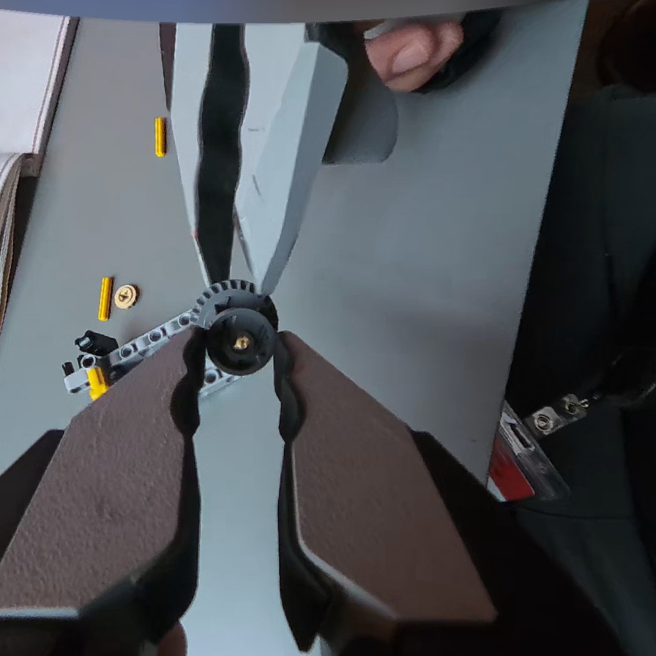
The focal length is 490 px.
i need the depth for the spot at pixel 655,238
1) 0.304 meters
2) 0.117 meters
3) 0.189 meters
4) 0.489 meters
1) 0.304 meters
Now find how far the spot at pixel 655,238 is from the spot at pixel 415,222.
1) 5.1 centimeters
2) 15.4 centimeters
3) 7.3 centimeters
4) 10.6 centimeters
2) 15.4 centimeters
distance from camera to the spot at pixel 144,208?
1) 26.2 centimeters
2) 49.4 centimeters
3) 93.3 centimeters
1) 26.2 centimeters
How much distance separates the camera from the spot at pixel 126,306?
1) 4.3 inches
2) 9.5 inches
2) 9.5 inches
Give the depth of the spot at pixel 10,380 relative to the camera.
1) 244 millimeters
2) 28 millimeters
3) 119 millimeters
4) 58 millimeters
1) 244 millimeters
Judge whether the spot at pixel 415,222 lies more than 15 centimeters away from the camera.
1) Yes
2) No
1) Yes
